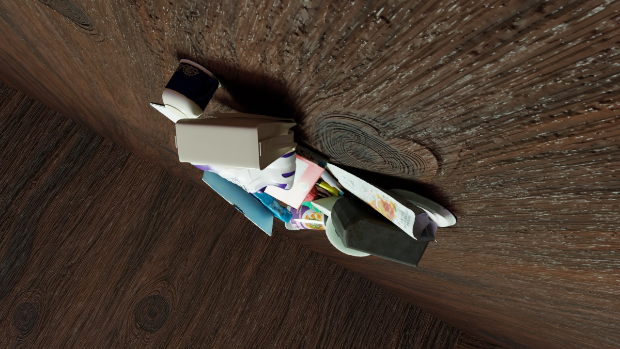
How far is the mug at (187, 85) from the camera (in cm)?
82.7
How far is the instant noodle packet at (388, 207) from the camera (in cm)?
93.7
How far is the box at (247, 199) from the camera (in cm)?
109.9
